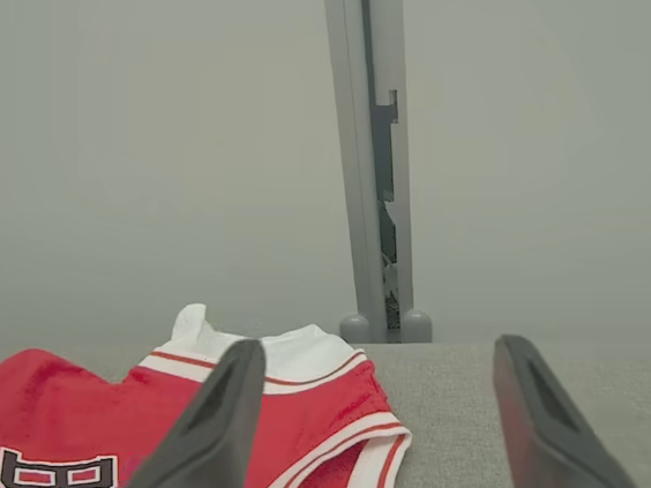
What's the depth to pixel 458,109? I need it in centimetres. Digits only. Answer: 60.3
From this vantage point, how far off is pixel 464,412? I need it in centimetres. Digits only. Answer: 30.9
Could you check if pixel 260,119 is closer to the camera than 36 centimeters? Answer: no
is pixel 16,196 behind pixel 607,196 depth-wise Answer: yes
